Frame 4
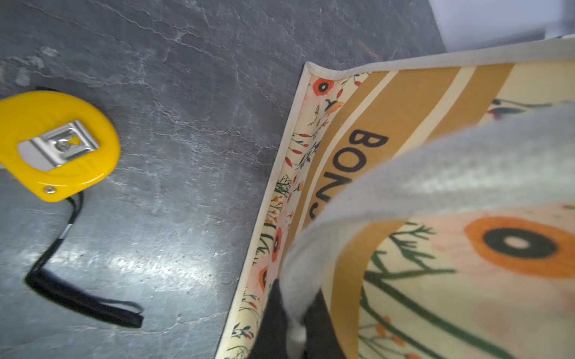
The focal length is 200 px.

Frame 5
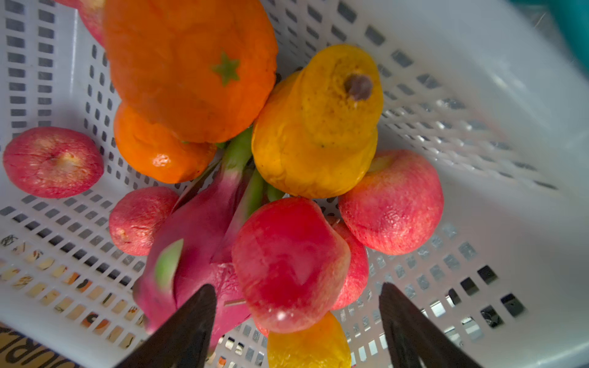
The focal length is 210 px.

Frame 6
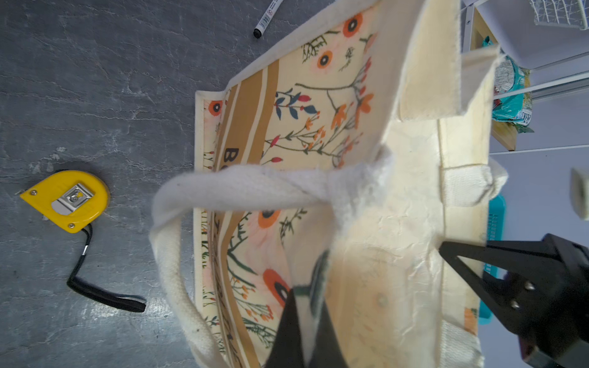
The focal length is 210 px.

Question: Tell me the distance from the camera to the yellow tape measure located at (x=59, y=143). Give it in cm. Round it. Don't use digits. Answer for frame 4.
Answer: twelve centimetres

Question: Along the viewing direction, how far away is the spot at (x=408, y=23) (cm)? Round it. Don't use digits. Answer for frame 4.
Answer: thirty-six centimetres

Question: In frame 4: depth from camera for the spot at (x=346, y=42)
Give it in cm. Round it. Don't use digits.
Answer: twenty-eight centimetres

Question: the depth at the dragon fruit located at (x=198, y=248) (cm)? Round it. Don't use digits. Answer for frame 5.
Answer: twelve centimetres

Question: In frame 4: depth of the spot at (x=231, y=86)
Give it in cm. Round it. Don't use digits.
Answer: twenty centimetres

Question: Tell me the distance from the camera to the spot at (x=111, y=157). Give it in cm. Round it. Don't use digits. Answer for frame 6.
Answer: twenty-seven centimetres

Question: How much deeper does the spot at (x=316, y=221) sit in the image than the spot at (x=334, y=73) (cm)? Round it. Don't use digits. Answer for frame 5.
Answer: four centimetres

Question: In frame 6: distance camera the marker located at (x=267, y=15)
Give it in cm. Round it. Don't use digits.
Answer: thirty-six centimetres

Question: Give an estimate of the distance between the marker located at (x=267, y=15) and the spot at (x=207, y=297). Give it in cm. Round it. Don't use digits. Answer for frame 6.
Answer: forty-three centimetres

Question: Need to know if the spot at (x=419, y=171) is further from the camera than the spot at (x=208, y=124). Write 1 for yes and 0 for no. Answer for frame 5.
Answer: 1

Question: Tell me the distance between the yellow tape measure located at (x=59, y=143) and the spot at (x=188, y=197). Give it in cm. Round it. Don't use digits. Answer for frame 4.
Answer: nine centimetres

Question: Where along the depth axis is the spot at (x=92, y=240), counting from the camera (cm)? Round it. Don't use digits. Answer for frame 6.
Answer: twenty-seven centimetres

